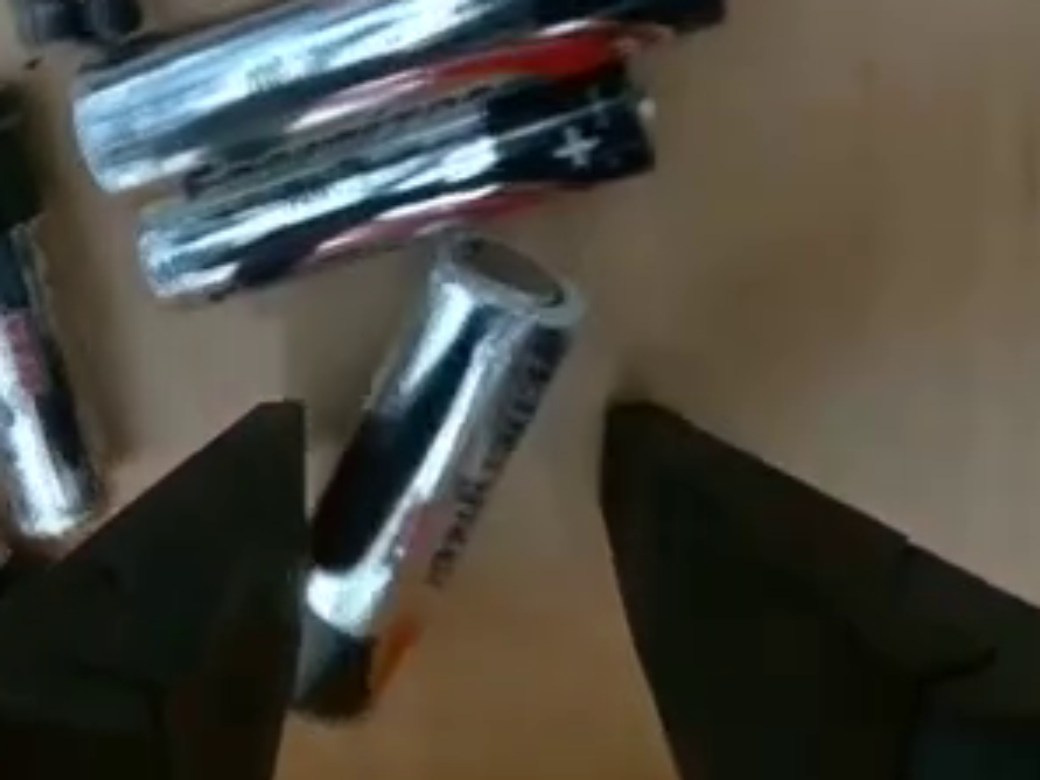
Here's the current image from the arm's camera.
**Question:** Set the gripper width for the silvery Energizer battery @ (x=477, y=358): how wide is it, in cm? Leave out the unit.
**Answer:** 1.3

